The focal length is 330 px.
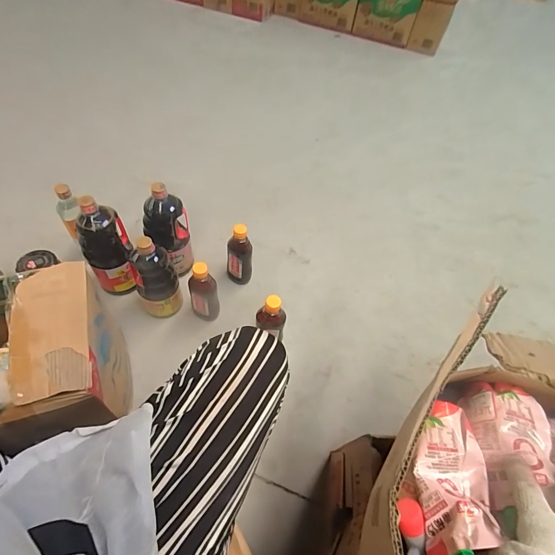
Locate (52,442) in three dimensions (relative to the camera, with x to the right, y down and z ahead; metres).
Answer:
(-0.284, 0.208, 0.421)

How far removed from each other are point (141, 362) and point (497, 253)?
1.161 metres

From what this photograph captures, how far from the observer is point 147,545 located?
32.9cm

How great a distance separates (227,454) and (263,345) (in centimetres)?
13.6

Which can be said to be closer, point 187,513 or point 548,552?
point 548,552

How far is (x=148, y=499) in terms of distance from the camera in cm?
35.3

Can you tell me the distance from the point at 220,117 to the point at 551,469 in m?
1.654

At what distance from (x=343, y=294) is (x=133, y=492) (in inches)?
29.26

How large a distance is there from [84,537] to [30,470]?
0.309 feet

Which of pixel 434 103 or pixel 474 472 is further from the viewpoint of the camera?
pixel 434 103

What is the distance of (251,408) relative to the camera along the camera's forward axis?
411mm

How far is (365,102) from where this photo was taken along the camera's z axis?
1.573m

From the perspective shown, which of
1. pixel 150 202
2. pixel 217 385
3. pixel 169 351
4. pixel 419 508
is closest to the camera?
pixel 419 508

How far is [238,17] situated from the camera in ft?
6.706

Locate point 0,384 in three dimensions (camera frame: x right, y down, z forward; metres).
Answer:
(-0.386, 0.149, 0.466)

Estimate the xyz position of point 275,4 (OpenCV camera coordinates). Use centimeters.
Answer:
(-1.4, -165.9, 203.2)

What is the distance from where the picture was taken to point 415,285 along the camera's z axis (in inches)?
40.80

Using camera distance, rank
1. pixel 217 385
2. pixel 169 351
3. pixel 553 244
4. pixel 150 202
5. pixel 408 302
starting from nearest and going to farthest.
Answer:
pixel 217 385
pixel 150 202
pixel 169 351
pixel 408 302
pixel 553 244

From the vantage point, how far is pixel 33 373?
0.491m

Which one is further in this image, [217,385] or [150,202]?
[150,202]

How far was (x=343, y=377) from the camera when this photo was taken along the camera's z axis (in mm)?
841

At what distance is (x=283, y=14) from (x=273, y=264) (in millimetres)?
1907

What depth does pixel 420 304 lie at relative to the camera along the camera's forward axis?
100.3 cm
